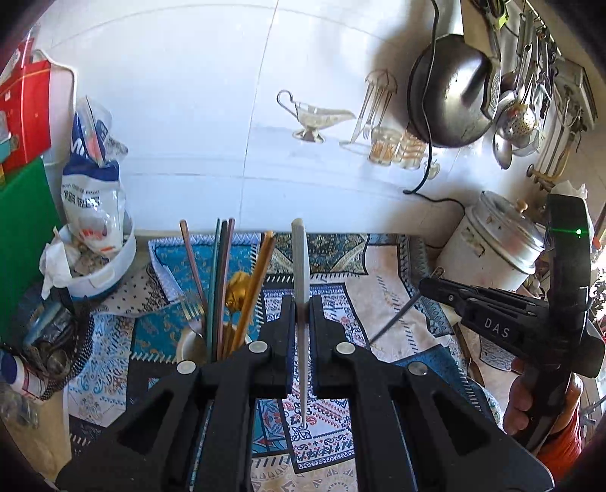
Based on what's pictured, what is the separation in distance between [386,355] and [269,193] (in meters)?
0.37

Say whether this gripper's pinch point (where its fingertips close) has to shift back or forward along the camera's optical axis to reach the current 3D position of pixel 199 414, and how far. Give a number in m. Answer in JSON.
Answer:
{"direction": "back", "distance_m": 0.075}

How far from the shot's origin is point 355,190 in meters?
0.45

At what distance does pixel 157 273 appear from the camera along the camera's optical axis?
1.134ft

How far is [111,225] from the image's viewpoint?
0.849 ft

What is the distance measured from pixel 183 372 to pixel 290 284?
0.40 metres

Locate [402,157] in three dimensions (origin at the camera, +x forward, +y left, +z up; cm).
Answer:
(41.3, -19.7, 17.3)

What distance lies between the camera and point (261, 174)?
0.39 m

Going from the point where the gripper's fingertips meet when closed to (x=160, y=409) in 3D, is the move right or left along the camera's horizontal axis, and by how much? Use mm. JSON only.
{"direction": "left", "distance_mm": 45}

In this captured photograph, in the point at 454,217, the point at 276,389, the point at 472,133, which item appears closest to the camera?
the point at 276,389

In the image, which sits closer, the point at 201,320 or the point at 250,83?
the point at 201,320

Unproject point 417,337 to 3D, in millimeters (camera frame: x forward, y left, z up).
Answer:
(411, -235, -194)

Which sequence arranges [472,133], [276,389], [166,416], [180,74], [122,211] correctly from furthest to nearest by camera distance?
[472,133], [122,211], [180,74], [276,389], [166,416]

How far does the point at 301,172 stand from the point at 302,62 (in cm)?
19.5

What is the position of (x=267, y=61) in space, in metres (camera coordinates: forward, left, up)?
(0.263, 0.053, 0.268)

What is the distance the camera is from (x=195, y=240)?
0.42 m

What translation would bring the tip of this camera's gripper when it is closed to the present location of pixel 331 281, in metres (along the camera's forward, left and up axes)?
(0.350, -0.059, -0.043)

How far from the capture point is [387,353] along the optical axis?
37.4cm

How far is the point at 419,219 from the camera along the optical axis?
536 mm

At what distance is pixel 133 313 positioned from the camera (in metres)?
0.30

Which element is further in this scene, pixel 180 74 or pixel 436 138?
pixel 436 138

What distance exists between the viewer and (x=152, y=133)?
0.956ft

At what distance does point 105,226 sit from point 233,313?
0.777ft

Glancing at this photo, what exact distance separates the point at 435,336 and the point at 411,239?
10.08 inches

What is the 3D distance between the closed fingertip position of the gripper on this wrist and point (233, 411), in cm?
8.3

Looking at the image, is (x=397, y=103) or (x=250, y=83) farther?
(x=397, y=103)

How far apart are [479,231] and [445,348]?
0.27m
